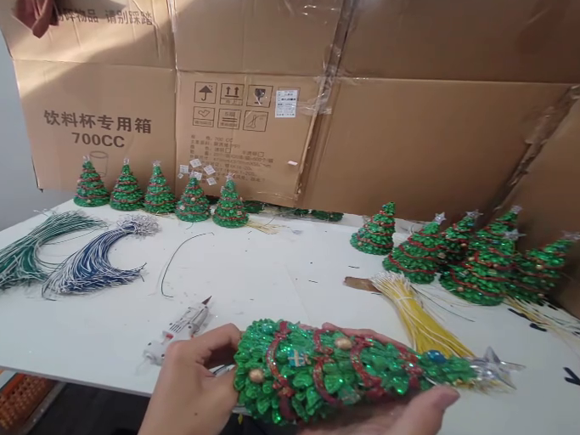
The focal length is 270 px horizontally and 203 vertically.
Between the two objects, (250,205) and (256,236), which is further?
(250,205)

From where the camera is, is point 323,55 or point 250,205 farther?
point 250,205

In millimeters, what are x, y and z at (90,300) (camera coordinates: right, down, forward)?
(-332, 184, 409)

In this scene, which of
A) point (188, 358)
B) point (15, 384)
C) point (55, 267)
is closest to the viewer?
point (188, 358)

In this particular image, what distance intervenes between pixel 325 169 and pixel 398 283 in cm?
39.9

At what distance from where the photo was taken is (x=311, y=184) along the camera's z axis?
2.580 feet

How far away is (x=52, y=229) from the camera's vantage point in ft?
1.753

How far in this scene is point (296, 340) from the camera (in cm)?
25.6

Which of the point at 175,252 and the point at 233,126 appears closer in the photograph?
the point at 175,252

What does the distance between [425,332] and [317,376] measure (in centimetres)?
32.2

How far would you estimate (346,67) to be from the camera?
0.600m

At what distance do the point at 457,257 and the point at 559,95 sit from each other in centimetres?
48.8

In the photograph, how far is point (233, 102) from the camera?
0.645m

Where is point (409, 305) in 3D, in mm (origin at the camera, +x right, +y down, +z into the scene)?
(196, 197, 534)

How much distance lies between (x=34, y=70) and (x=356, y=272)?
42.10 inches

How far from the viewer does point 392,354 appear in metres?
0.240

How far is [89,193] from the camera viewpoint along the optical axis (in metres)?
0.682

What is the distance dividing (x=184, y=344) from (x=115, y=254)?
0.401 metres

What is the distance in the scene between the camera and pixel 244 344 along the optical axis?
260mm

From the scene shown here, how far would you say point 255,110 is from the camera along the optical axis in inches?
25.64

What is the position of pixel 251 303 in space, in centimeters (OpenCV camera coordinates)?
(-7.3, 19.9, 49.1)

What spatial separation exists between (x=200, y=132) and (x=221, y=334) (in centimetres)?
65.4

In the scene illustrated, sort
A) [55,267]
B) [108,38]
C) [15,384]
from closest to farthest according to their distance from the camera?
[55,267] < [108,38] < [15,384]
